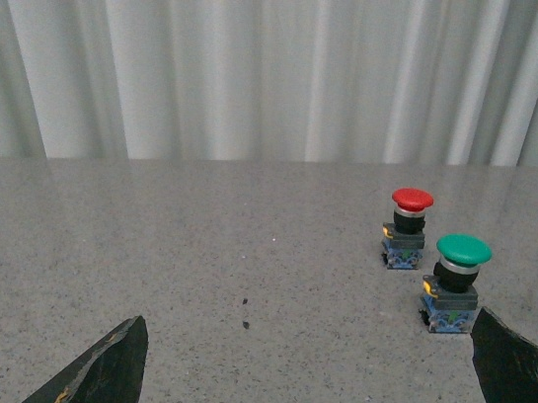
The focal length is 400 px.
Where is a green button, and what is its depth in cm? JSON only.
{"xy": [461, 249], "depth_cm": 29.4}
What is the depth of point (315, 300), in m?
0.356
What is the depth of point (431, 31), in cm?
61.0
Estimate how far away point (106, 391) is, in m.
0.077
